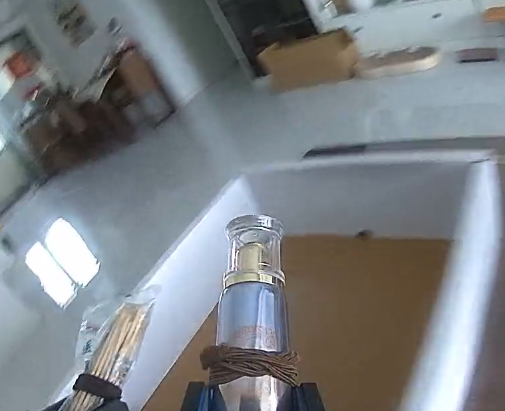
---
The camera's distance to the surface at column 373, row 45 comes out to 289 centimetres.
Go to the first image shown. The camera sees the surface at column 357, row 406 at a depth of 31 centimetres.
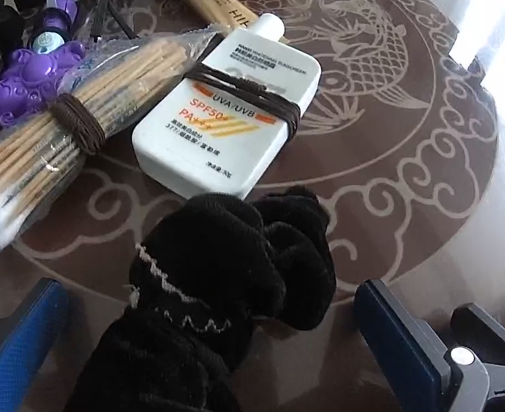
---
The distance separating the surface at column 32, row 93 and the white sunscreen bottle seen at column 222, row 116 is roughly 9 centimetres.
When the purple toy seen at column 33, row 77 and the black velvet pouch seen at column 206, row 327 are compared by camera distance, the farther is the purple toy.
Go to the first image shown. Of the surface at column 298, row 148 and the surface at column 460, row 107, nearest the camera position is the surface at column 460, row 107.
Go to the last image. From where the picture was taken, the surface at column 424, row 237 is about 14 centimetres away.
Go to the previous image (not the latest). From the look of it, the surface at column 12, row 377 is 177 centimetres from the camera.
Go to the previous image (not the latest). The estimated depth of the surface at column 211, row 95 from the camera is 444 centimetres.
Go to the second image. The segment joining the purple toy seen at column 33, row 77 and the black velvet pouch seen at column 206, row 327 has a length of 14 centimetres.
